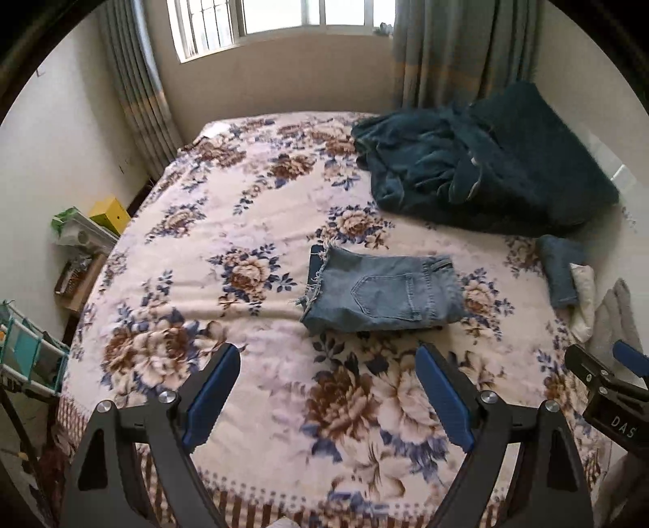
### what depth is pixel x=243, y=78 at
1118 mm

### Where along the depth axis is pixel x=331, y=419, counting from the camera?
408 mm

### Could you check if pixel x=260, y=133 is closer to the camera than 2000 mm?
Yes

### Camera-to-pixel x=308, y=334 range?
500 mm

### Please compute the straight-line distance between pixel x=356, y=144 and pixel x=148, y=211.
872 mm

